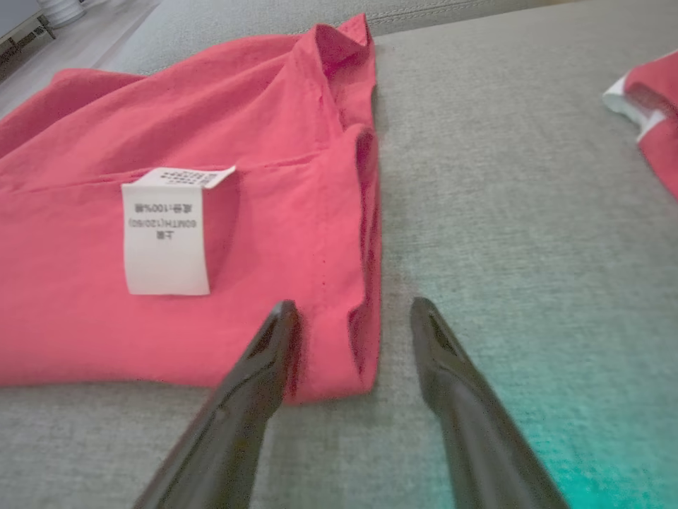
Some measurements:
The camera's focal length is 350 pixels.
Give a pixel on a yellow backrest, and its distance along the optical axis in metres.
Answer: not in this picture
Between the point at column 479, row 368 and the point at column 169, row 392, what's the distance in metres?
Answer: approximately 0.086m
